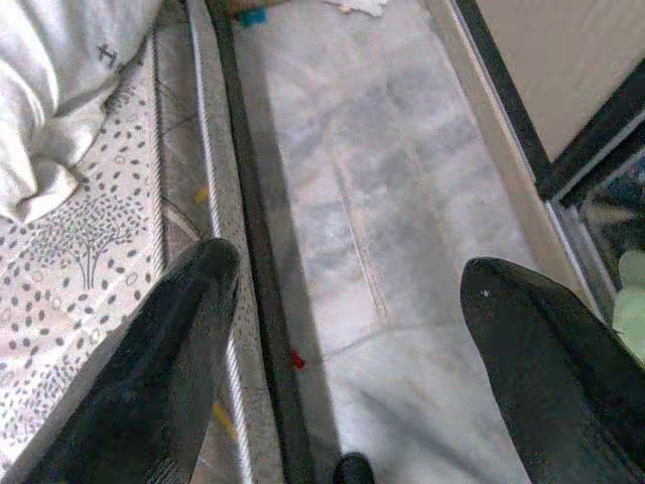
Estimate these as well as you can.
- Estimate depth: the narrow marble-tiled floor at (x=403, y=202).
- It's 78.1 cm away.
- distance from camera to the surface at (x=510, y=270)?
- Maybe 8.7 cm.
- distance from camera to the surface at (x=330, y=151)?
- About 82.6 cm from the camera.
